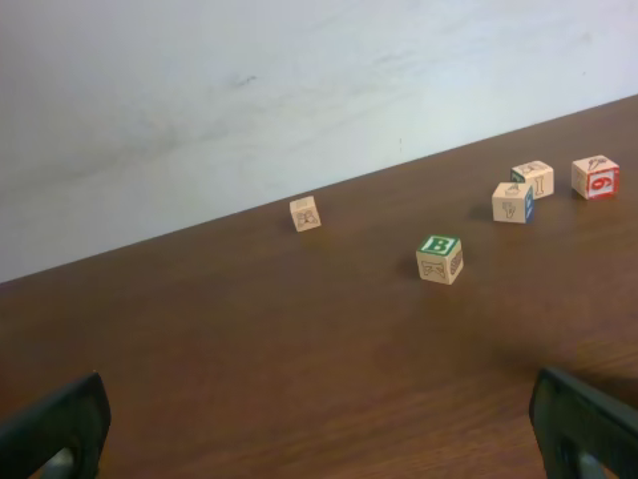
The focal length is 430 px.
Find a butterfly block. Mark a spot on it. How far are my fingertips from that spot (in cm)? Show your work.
Where the fingertips would meet: at (318, 393), depth ≈ 9.5 cm
Butterfly block: at (437, 253), depth ≈ 37.1 cm
Ahead = object depth - fingertip depth = 37.1 - 9.5 = 27.6 cm
Right of the fingertips ≈ 10.0 cm
Down from the fingertips ≈ -2.3 cm
Distance = √(ahead² + right² + down²) = √(27.6² + 10.0² + (-2.3)²) = 29.4 cm
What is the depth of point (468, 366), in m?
0.302
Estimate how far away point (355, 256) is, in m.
0.457
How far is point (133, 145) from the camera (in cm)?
57.6
